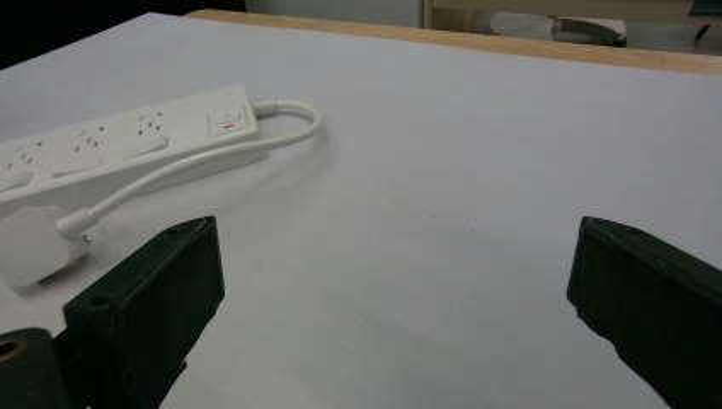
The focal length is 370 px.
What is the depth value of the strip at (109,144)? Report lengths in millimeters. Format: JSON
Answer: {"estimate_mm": 263}
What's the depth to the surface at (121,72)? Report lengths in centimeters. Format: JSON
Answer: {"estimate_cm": 42.9}
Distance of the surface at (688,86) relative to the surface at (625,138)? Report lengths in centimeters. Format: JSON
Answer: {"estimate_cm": 10.0}
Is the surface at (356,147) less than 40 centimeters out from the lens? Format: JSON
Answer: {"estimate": true}
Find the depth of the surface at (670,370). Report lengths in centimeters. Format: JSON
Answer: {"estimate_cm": 6.6}
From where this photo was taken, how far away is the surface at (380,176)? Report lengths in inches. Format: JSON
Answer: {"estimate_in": 9.6}
